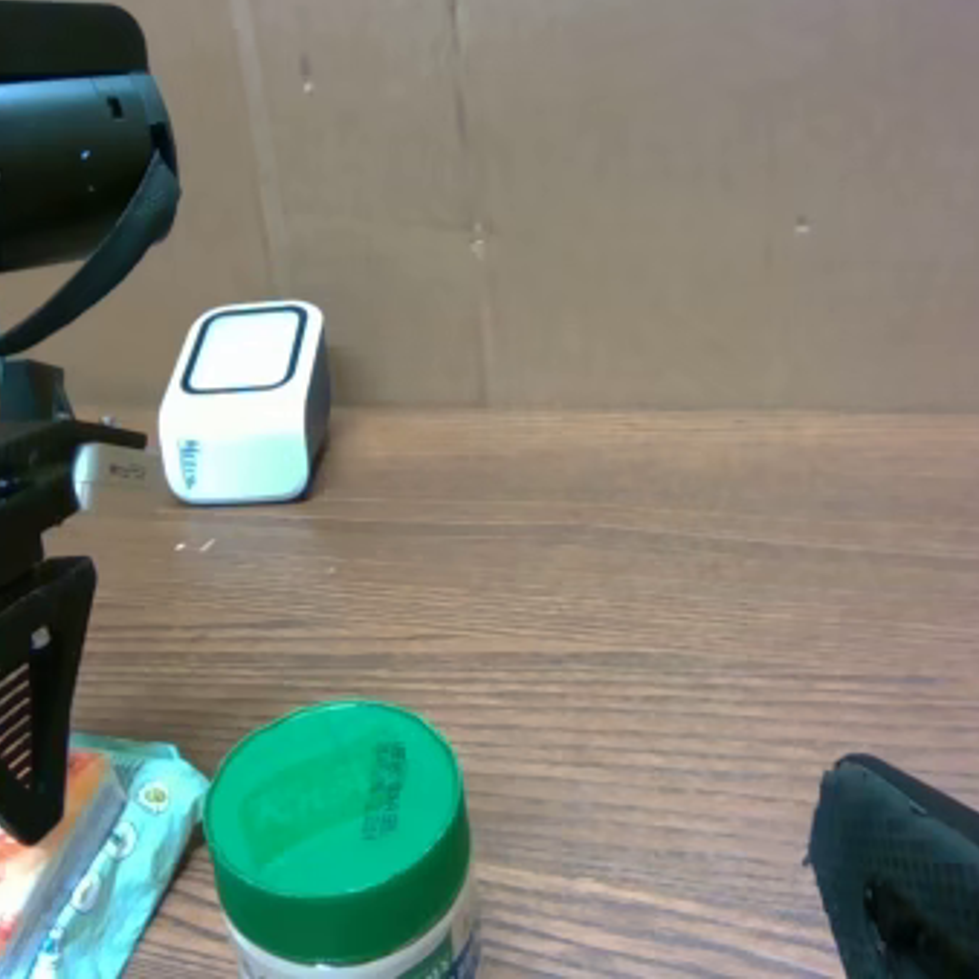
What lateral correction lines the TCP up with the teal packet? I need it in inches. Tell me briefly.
Roughly 3.0 in to the left.

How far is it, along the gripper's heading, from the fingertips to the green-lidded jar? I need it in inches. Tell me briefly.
Something like 4.0 in.

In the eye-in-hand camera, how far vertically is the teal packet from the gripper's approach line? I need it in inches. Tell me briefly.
Estimate: 6.8 in down.

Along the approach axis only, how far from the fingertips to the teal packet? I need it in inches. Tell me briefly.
About 5.6 in.

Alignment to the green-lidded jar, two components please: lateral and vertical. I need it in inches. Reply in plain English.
0.4 in to the left and 4.1 in down in the gripper's frame.

